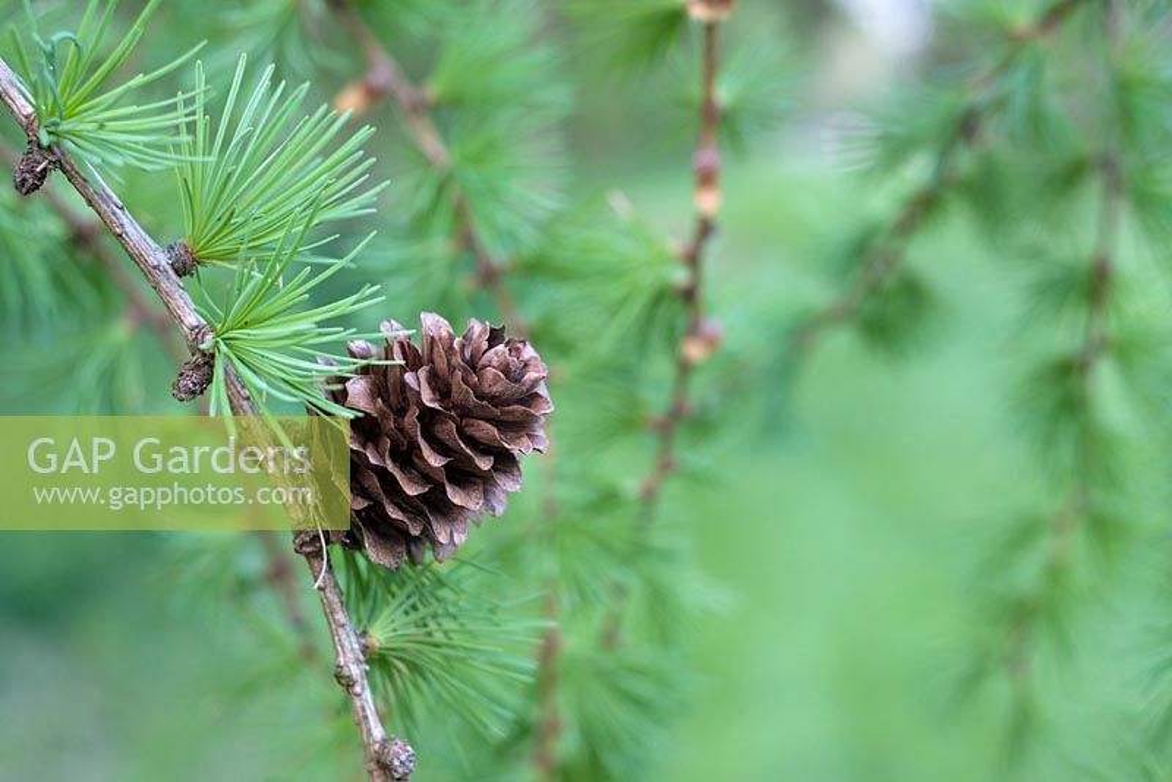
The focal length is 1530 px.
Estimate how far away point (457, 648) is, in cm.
17.2
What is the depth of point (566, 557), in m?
0.216
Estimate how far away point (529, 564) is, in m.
0.220
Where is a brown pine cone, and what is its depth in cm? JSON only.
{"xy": [438, 435], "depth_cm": 16.2}
